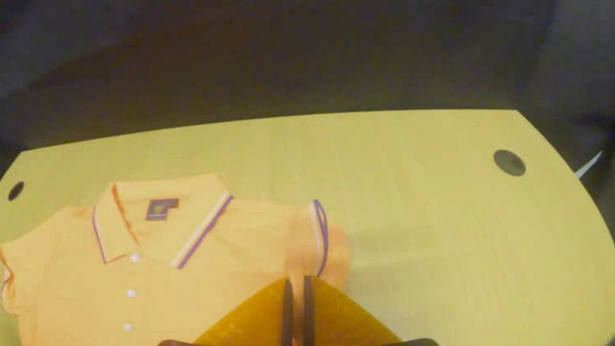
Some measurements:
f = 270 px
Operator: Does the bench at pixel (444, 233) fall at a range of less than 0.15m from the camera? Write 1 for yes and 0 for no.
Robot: 0
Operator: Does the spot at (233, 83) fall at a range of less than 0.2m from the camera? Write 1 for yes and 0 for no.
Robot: 0
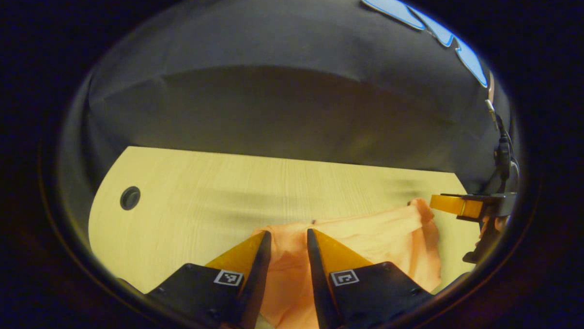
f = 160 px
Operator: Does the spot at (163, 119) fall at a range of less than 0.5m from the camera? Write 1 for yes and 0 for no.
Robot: 1
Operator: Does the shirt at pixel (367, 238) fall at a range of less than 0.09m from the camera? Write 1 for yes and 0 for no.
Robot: 0
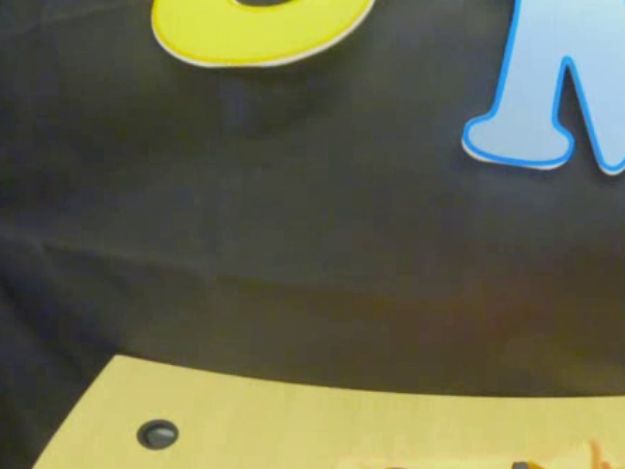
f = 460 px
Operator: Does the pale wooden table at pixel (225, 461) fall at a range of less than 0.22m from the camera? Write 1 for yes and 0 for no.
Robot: 0
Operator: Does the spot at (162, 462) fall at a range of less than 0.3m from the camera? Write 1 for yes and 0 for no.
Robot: 0
